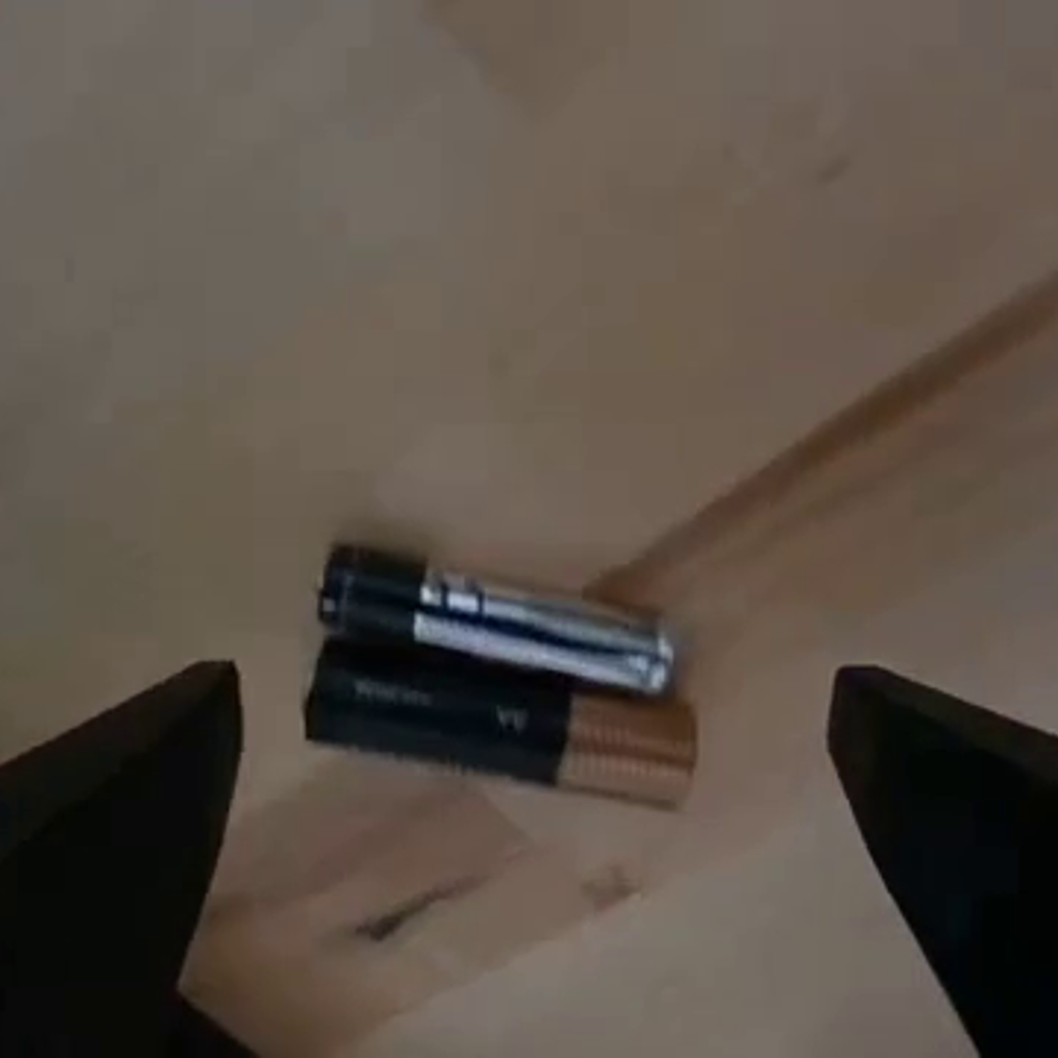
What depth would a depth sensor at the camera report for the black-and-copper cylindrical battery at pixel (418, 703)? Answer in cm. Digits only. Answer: 11.6
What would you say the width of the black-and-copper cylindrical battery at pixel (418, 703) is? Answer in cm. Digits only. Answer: 1.3
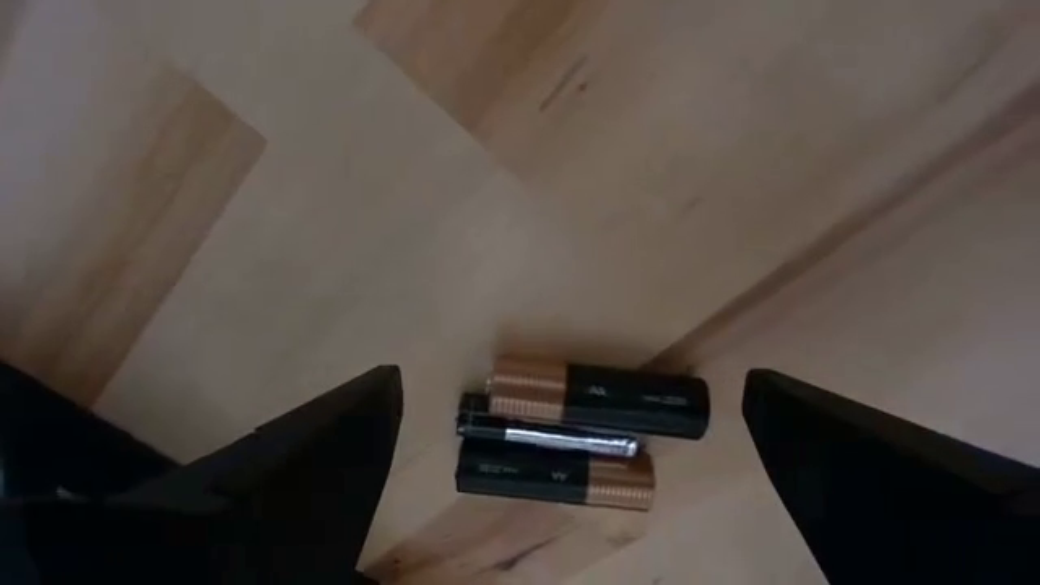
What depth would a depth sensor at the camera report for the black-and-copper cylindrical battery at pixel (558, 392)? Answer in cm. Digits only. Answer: 11.7
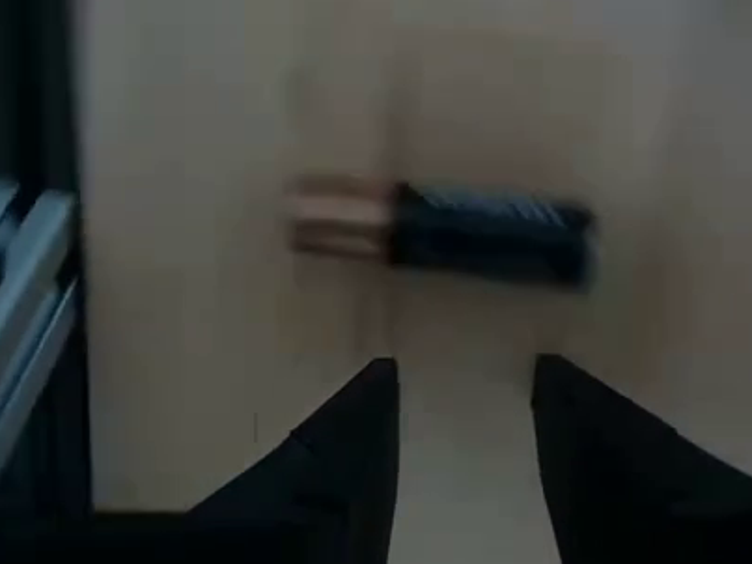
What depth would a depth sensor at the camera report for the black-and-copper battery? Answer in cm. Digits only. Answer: 10.2
